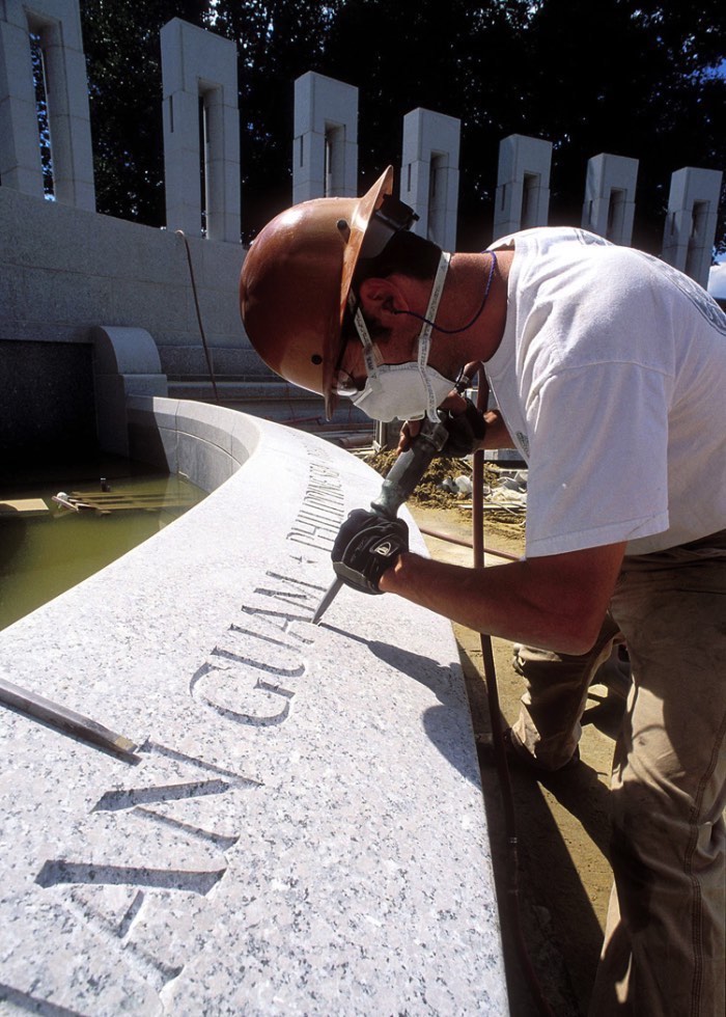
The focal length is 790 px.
<question>i need the depth for the white dust mask at (405, 378)</question>
<answer>It's about 37.9 inches away.</answer>
<question>Depth ordering question: the work boot at (520, 753) in front of the copper hard hat at (306, 284) relative to the camera?</question>
<answer>No</answer>
<question>The spot at (326, 825): less than 40 inches from camera?</question>
<answer>Yes</answer>
<question>Checking: how far is the black work glove at (367, 549) from my camera right now?</question>
<answer>Roughly 38.1 inches from the viewpoint.</answer>
<question>Depth to the spot at (680, 514), please.</question>
<answer>35.1 inches, roughly.</answer>
<question>how far apart the white dust mask at (405, 378) and the black work glove at (367, 549)</question>
<answer>~8.4 inches</answer>
<question>Can you tell how far the spot at (235, 773) is from the camera?</question>
<answer>The depth is 27.9 inches.</answer>
